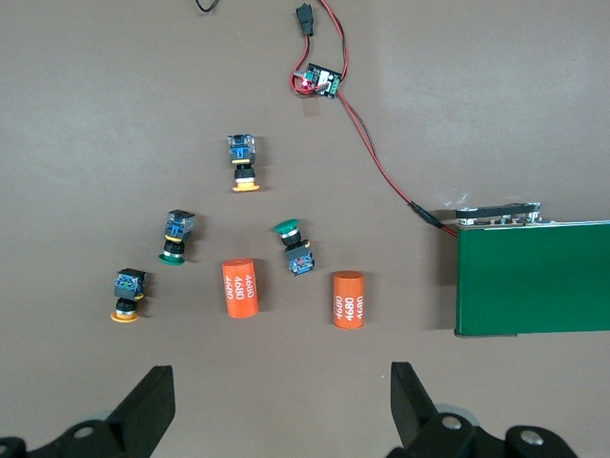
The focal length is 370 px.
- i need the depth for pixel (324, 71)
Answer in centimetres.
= 50.9
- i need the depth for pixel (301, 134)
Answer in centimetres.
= 53.6
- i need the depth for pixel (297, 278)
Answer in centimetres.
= 57.8
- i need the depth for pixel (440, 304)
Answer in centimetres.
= 57.4
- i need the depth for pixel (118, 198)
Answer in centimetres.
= 56.4
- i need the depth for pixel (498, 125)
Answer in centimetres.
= 52.1
